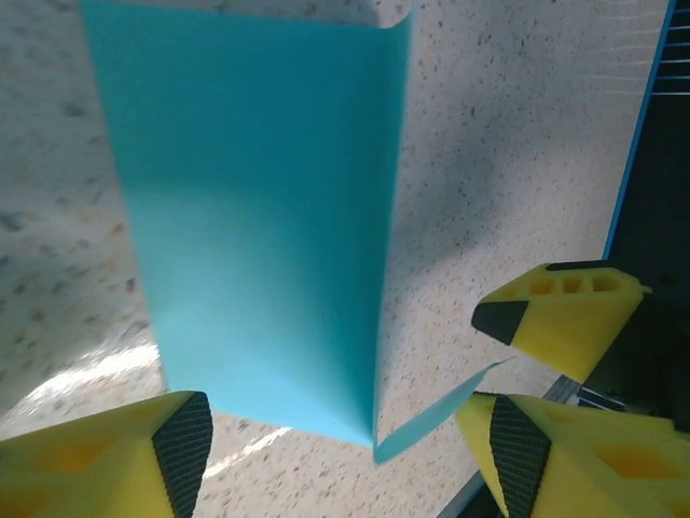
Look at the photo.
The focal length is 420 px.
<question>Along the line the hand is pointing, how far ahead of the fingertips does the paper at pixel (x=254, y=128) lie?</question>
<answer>About 2.2 inches, forward only.</answer>
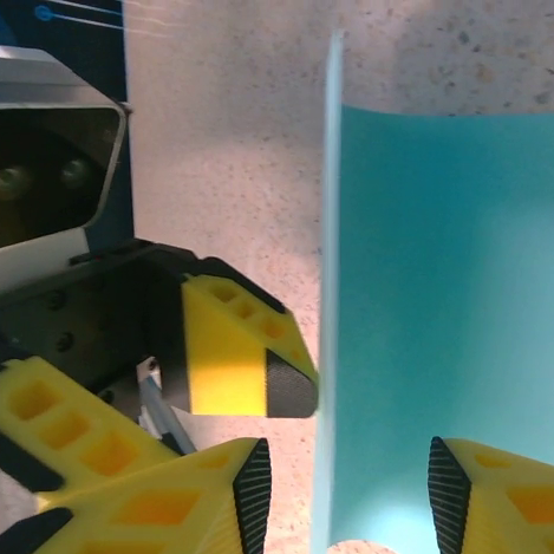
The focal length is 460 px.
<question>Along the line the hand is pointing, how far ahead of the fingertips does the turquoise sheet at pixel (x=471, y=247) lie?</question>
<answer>About 3.3 inches, forward only.</answer>
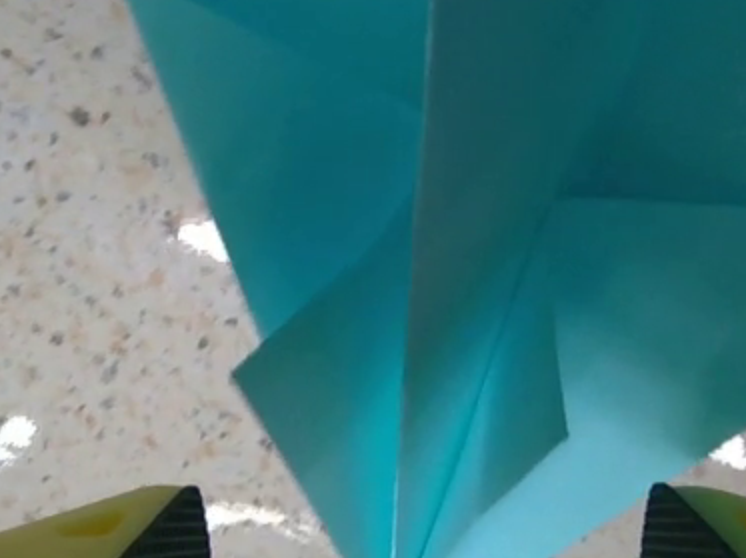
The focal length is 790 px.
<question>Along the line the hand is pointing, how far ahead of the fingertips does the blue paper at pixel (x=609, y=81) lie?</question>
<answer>About 0.9 inches, forward only.</answer>
